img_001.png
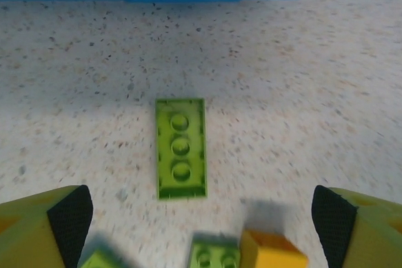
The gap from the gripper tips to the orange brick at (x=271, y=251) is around 9.1 cm.
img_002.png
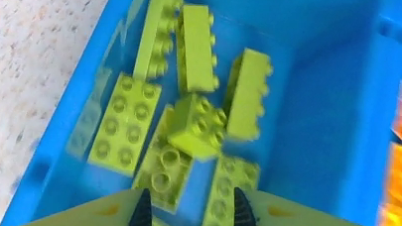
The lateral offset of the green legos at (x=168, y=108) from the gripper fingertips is 1.8 cm left.
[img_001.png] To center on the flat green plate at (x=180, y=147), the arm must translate left.
